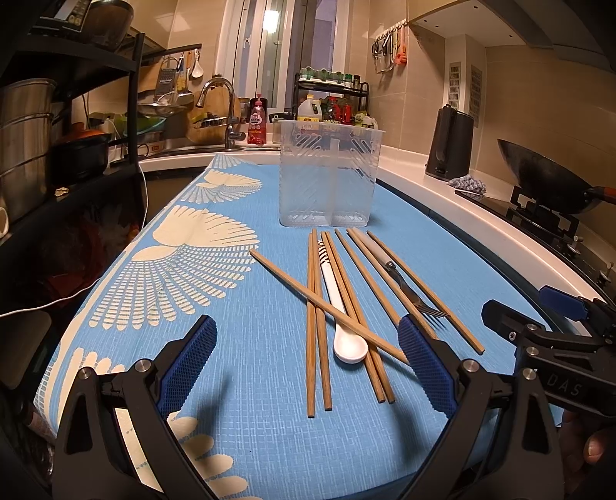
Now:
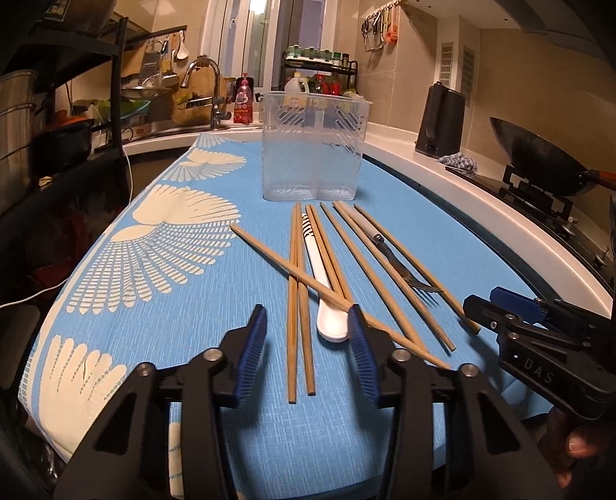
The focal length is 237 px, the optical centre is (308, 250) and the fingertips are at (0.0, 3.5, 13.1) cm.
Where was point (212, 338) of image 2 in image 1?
[235, 358]
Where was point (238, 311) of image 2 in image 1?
[260, 334]
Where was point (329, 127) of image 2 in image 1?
[344, 152]
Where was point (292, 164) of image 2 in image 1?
[309, 190]
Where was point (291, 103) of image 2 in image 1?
[304, 125]
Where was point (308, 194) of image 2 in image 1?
[324, 220]
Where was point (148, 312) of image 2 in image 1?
[172, 332]
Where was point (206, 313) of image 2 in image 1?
[230, 335]
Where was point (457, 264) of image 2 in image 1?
[465, 289]
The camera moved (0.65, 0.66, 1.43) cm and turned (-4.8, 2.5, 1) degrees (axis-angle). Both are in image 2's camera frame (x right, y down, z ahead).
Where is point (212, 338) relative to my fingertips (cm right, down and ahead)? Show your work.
In image 1: (235, 358)
Lens distortion: too large to triangulate
Estimated depth ≈ 13.6 cm
Right of the camera ≈ -6.2 cm
Down from the camera ≈ 5.7 cm
Offset = (right, down, depth) - fingertips = (-6.2, 5.7, 13.6) - (0.0, 3.5, 13.1) = (-6.2, 2.2, 0.5) cm
Between the fingers? no
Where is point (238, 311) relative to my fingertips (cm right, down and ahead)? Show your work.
In image 1: (260, 334)
Lens distortion: small
With the camera's turn undone = (260, 334) rotated by (4.8, -2.5, -1) degrees = (252, 314)
Disparity in x = 252 - 238 = 14 px
Pixels from centre = 252 - 308 = -56 px
Depth = (focal length · move right - pixels from centre · move ahead) / disparity = (237 · 0.65 - (-56) · 1.43) / 14 = (154.05 - (-80.08)) / 14 = 234.13 / 14 = 16.7 cm
Right of the camera ≈ -5.2 cm
Down from the camera ≈ 4.5 cm
Offset = (right, down, depth) - fingertips = (-5.2, 4.5, 16.7) - (0.0, 3.5, 13.1) = (-5.2, 1.0, 3.6) cm
Between the fingers? no
